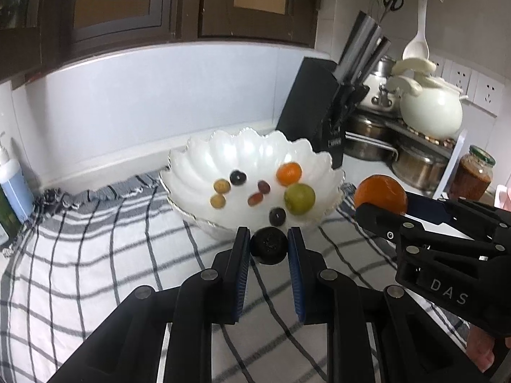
Operator: If a depth image from this camera shows near things brighter, would the small dark round fruit at (267, 246) appear brighter than the green fruit at (299, 196)?
Robot: Yes.
Operator: Would the small dark round fruit at (267, 246) need a longer hook than the green fruit at (299, 196) to pull it in to the camera?
Robot: No.
